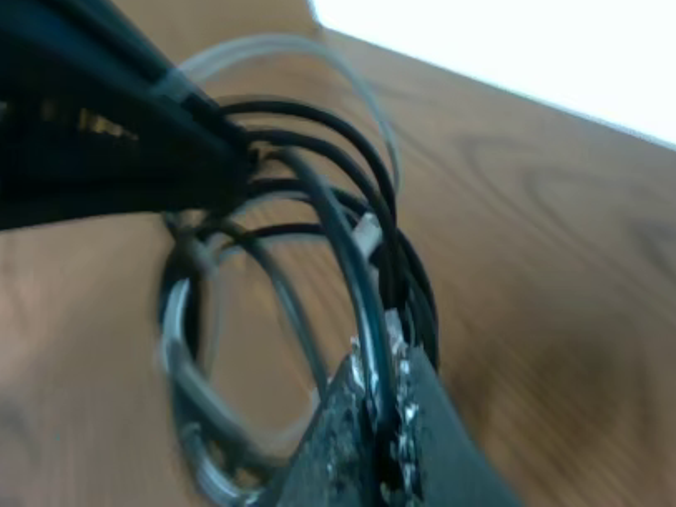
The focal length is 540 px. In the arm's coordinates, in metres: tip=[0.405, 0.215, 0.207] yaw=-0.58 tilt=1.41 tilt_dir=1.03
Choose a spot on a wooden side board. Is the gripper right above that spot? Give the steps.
Wooden side board: at (675, 305)
Spot straight below the gripper: (372, 402)
Gap right in the image ≈ 0.148 m
Gap up in the image ≈ 0.189 m
Image right, in the arm's axes = (cos(yaw), sin(yaw)) = (cos(-0.58), sin(-0.58)) = (0.836, -0.548)
Image up, in the arm's axes = (-sin(yaw), cos(yaw)) = (0.548, 0.836)
Move = gap right × image right + gap up × image up = 0.148 × (0.836, -0.548) + 0.189 × (0.548, 0.836) = (0.227, 0.077) m
Target = tip + move = (0.405, 0.215) + (0.227, 0.077) = (0.632, 0.292) m
Distance to move = √(0.227² + 0.077²) = 0.240 m
Lined up (within 0.02 m)? 0.240 ≥ 0.02, so no
